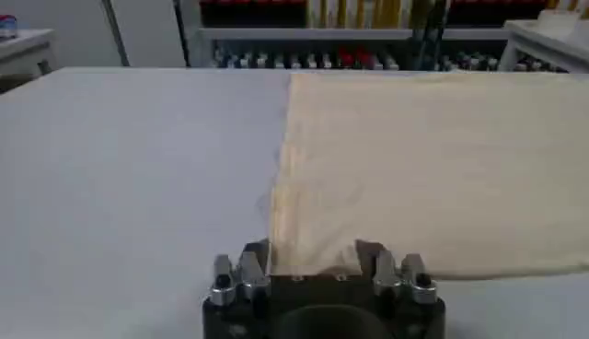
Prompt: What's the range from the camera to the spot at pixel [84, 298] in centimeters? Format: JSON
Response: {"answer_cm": 20.1}

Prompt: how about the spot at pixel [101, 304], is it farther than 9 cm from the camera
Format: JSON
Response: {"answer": true}

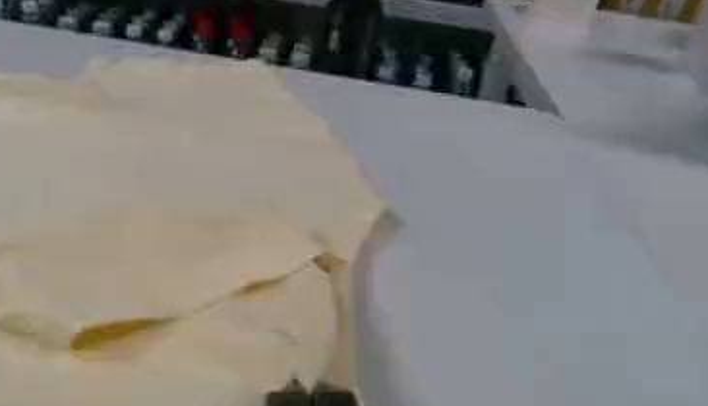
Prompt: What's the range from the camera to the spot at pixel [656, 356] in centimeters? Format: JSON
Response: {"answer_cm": 32.9}

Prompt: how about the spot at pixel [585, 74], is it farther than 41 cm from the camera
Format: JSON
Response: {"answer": true}

